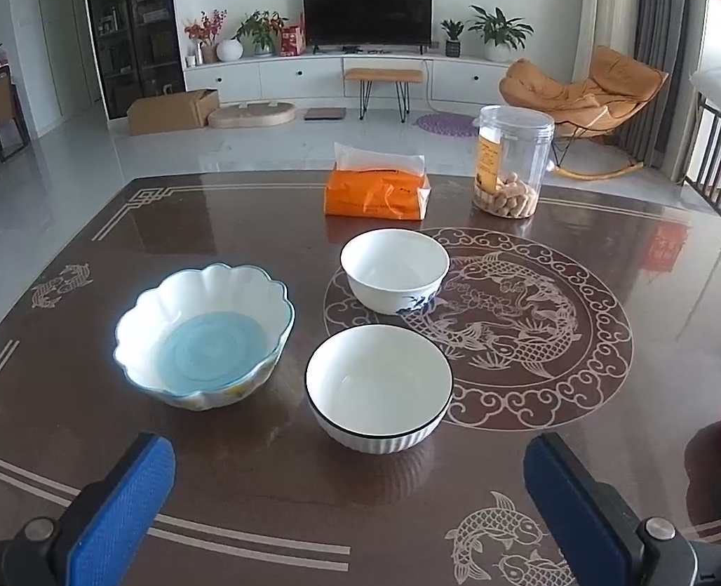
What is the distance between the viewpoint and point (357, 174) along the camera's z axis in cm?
61.2

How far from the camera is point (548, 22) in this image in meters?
2.36

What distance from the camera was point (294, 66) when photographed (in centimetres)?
264.2

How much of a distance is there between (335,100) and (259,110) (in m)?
0.53

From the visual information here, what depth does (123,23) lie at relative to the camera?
2.47m

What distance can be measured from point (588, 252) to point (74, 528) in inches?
25.48

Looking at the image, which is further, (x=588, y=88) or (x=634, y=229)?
(x=588, y=88)

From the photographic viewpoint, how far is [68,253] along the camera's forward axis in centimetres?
58.3

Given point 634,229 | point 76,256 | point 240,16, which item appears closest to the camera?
point 76,256

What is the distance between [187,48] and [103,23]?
2.719 feet

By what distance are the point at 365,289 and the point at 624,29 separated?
2870 millimetres

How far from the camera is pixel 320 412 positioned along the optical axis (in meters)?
0.30

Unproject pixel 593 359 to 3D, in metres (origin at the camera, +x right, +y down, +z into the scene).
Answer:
(0.249, 0.068, 0.410)

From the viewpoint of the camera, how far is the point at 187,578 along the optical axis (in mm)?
245

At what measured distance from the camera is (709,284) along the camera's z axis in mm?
516

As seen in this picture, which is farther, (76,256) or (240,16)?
(240,16)

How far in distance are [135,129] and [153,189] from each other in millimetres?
2495

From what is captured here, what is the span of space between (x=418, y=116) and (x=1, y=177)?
3385mm

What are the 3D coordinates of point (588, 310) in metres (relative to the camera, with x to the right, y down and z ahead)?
(0.277, 0.018, 0.472)

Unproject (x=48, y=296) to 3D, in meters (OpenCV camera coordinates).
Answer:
(-0.446, -0.001, 0.500)

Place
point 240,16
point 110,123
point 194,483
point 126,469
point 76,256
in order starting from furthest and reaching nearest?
point 110,123 → point 240,16 → point 76,256 → point 194,483 → point 126,469

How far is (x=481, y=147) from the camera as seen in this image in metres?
0.60

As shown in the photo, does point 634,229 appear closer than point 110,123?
Yes
